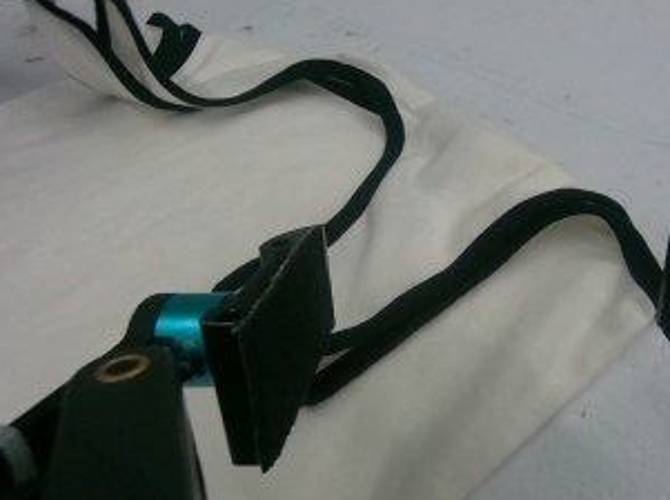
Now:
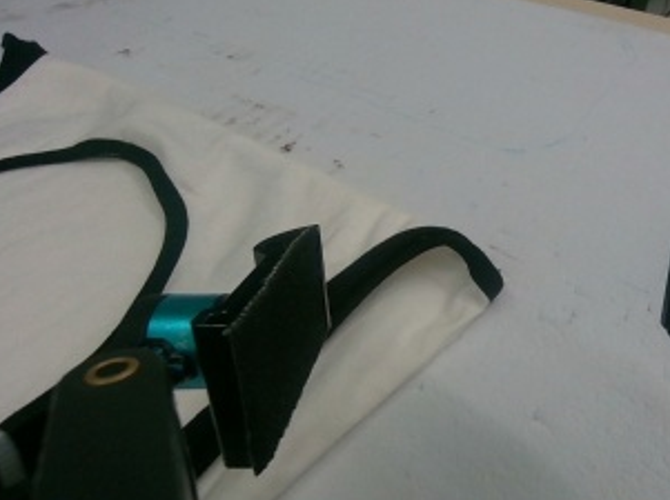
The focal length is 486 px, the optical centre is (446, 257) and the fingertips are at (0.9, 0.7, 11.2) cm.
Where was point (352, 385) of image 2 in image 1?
[513, 405]
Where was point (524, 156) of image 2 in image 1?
out of view
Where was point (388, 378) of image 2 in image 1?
[548, 400]
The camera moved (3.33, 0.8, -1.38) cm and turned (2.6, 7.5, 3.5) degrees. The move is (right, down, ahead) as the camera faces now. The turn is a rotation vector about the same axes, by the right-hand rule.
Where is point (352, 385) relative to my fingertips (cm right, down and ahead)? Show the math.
In image 1: (513, 405)
Lens distortion: small
With the camera's turn undone = (513, 405) rotated by (-2.6, -7.5, -3.5) degrees = (459, 425)
Disparity in x = 459 - 352 = 107 px
Pixels from centre = 459 - 446 = 13 px
Depth = (focal length * move right - pixels from centre * move ahead) / disparity = (486 * 3.33 - 13 * (-1.38)) / 107 = (1618.38 - (-17.94)) / 107 = 1636.32 / 107 = 15.3 cm
Right of the camera = (x - centre x) * depth / focal length = (352 - 446) * 15.3 / 486 = -3.0 cm
Down from the camera = (y - centre y) * depth / focal length = (385 - 257) * 15.3 / 486 = 4.0 cm
Offset = (right, down, depth) - fingertips = (-3.0, 4.0, 15.3) - (0.9, 0.7, 11.2) = (-3.9, 3.3, 4.1) cm
Would closing now pinch that exact spot? no
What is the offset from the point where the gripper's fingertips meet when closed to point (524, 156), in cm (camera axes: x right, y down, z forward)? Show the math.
In image 1: out of view, so can't triangulate
Estimated depth ~ 24.9 cm
Right of the camera = (x - centre x) * depth / focal length = (524 - 446) * 24.9 / 486 = 4.0 cm
Down from the camera = (y - centre y) * depth / focal length = (156 - 257) * 24.9 / 486 = -5.2 cm
Offset = (right, down, depth) - fingertips = (4.0, -5.2, 24.9) - (0.9, 0.7, 11.2) = (3.1, -5.9, 13.7) cm
Would closing now pinch that exact spot? no
